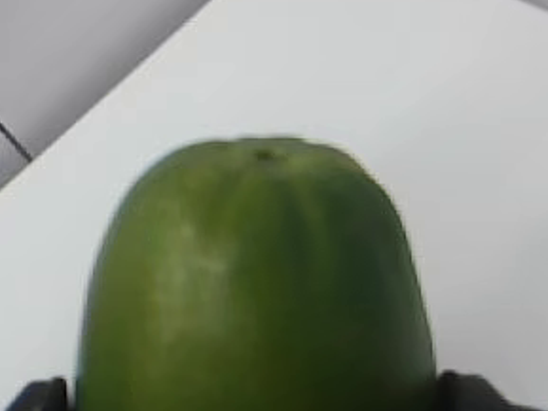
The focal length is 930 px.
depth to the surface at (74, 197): 66.0 centimeters
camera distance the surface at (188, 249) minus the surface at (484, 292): -39.3 centimeters
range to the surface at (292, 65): 65.4 centimeters
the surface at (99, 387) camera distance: 10.1 centimeters
